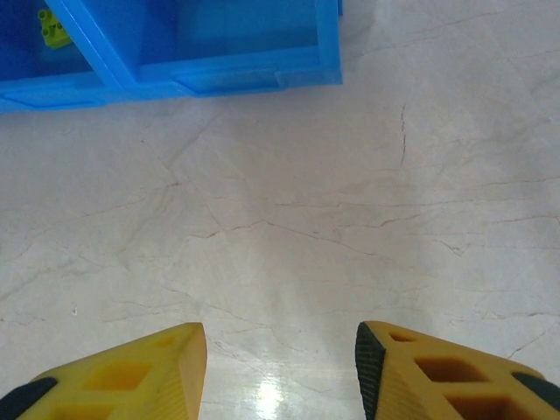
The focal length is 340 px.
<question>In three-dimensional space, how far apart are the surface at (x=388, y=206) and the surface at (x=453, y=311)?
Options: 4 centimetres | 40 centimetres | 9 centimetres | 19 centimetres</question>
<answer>9 centimetres</answer>
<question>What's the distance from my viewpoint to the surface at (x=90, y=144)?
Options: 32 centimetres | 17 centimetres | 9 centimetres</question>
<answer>32 centimetres</answer>
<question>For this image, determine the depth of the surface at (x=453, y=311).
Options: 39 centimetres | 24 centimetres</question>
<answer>24 centimetres</answer>
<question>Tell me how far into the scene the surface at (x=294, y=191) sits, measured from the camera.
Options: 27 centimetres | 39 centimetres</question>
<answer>27 centimetres</answer>
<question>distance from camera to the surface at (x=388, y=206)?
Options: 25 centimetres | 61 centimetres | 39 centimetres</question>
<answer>25 centimetres</answer>
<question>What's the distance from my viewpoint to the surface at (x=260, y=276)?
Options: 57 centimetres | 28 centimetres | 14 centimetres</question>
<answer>28 centimetres</answer>
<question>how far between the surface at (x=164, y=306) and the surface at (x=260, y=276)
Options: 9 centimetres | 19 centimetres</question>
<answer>9 centimetres</answer>
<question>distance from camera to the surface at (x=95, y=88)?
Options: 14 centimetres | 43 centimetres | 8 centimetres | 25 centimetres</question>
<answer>25 centimetres</answer>
